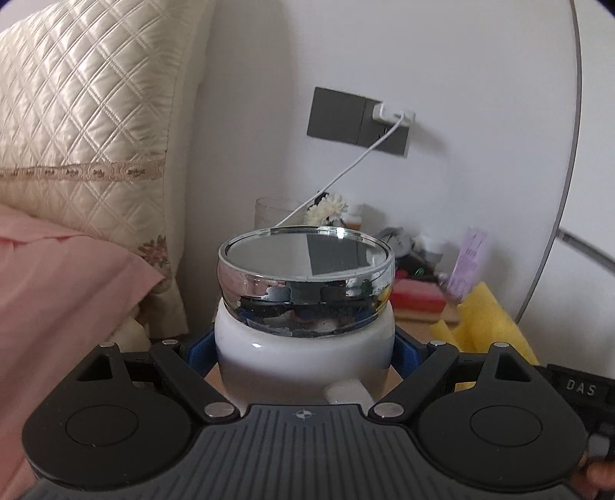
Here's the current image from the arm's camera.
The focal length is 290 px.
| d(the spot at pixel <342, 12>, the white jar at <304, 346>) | 51 cm |
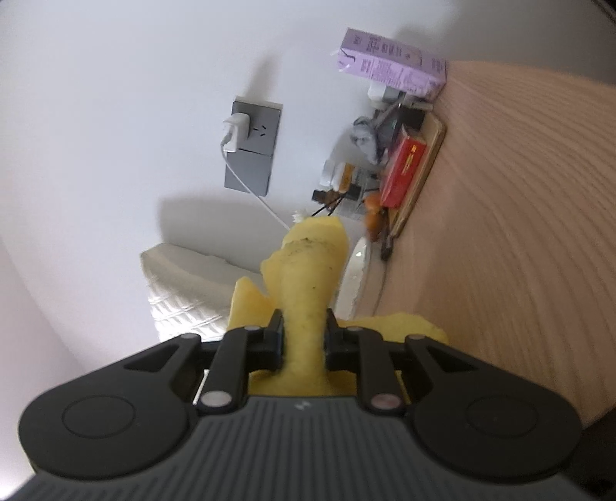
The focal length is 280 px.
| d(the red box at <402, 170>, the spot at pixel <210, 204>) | 42 cm |
